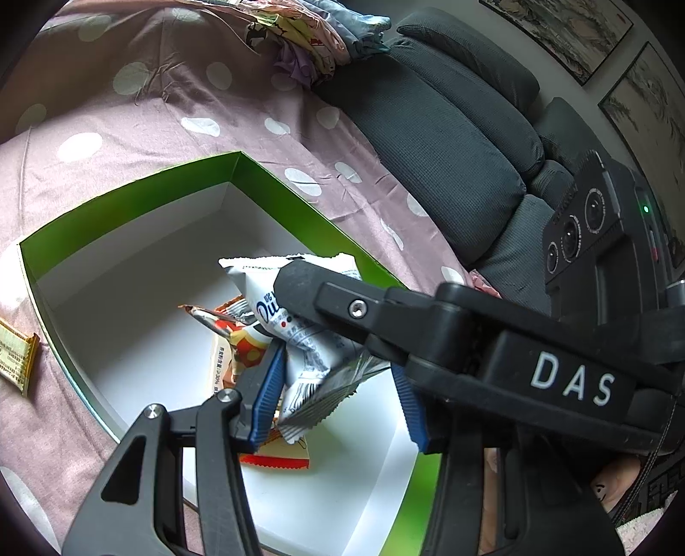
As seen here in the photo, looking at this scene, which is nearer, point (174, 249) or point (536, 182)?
point (174, 249)

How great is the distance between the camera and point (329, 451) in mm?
160

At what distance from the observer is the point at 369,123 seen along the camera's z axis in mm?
584

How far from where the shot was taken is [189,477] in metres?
0.101

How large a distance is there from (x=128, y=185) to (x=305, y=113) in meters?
0.535

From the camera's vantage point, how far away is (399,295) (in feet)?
0.221

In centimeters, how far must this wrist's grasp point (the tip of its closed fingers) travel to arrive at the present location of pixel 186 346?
11.1

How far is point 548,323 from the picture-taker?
3.4 cm

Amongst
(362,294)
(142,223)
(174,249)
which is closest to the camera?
(362,294)

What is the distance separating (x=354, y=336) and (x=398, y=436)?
0.177 meters

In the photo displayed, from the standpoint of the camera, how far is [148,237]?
166mm

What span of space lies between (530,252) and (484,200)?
206 mm

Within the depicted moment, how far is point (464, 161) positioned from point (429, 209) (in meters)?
0.176

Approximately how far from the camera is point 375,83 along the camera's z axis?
0.590m

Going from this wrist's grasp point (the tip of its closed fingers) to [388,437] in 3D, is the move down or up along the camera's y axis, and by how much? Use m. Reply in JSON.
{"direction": "down", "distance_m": 0.101}

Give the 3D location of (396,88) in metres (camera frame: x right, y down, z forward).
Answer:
(0.149, -0.541, 0.590)

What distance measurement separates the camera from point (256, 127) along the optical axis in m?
0.420

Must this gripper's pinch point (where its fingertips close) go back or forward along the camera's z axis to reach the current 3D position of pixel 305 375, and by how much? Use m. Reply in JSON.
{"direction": "back", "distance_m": 0.037}

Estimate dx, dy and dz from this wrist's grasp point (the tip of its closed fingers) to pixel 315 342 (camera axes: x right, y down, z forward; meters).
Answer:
(-0.010, -0.012, -0.037)

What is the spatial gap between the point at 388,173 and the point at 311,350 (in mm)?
556

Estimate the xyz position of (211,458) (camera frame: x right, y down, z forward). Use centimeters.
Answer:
(-3.4, 4.6, 4.9)

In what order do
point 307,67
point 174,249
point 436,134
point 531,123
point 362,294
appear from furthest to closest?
point 531,123
point 436,134
point 307,67
point 174,249
point 362,294

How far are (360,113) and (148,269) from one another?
0.630 m

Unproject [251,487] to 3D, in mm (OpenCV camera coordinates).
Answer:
(-57, 129, 117)

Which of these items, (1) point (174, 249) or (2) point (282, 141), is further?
(2) point (282, 141)

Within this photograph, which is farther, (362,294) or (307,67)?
(307,67)

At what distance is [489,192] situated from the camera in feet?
1.939
